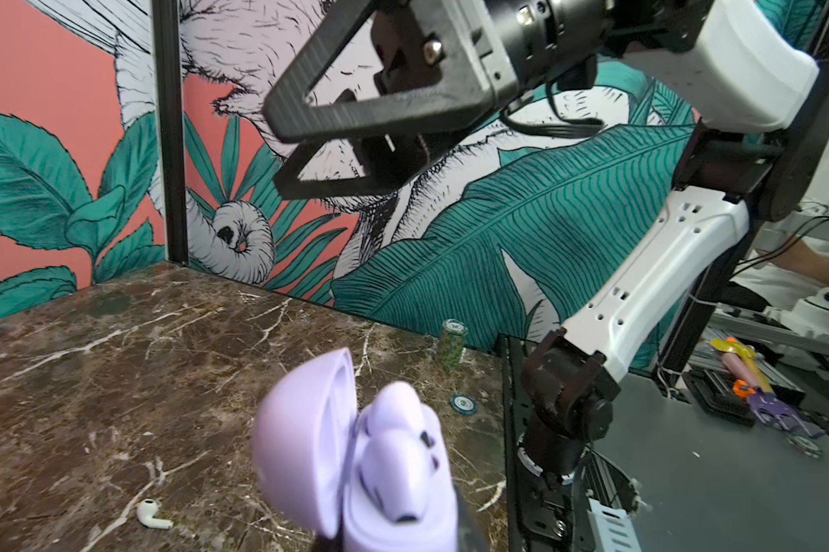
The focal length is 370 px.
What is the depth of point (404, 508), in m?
0.06
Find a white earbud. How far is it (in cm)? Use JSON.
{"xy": [397, 467], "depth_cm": 6.5}
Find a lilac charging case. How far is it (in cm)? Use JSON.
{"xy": [313, 437], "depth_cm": 6.7}
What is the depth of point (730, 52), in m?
0.25
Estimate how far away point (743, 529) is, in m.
0.41
